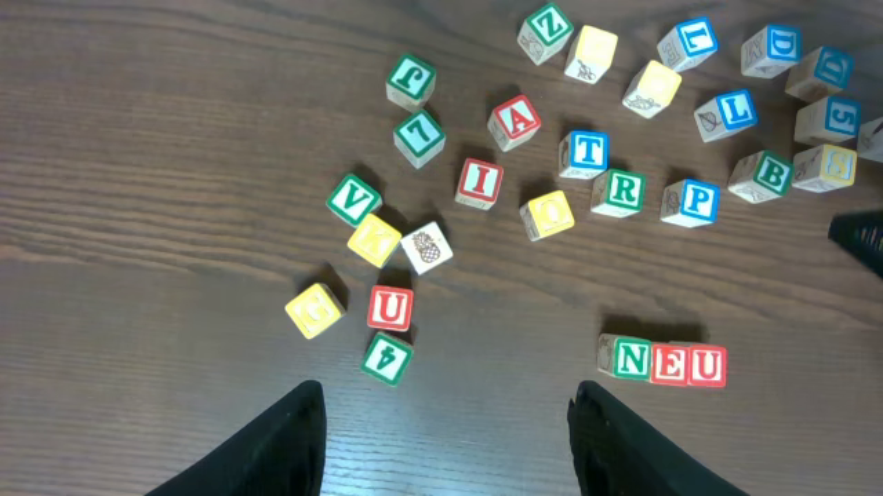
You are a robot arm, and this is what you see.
fingertip plane to the yellow-faced cube seen at (375, 239): 9.1 inches
required lateral move for the yellow-faced cube seen at (375, 239): Left
